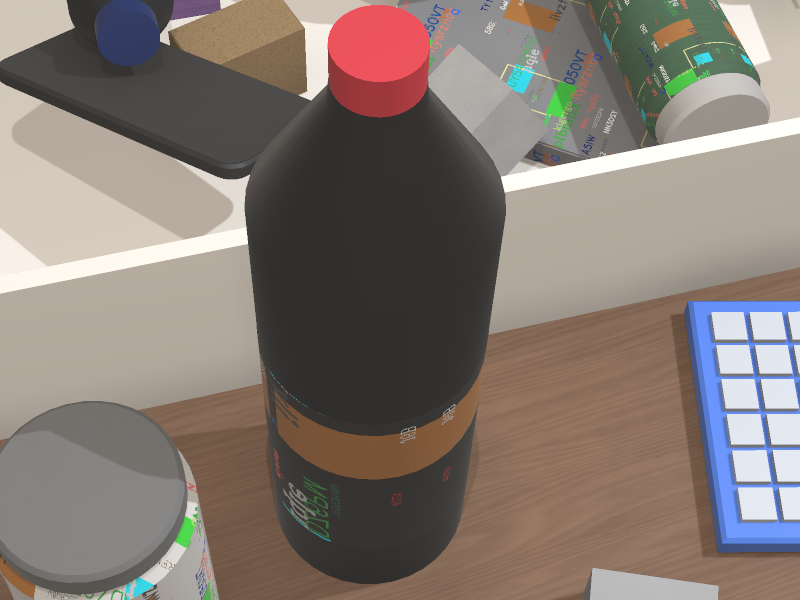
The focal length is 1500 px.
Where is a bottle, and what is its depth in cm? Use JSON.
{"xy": [373, 304], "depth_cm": 48.0}
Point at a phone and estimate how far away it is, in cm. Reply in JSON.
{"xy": [159, 101], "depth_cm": 71.9}
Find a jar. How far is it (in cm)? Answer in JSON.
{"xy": [100, 510], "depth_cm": 53.8}
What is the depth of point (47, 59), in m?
0.749
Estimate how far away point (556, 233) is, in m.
0.687
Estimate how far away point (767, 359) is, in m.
0.727
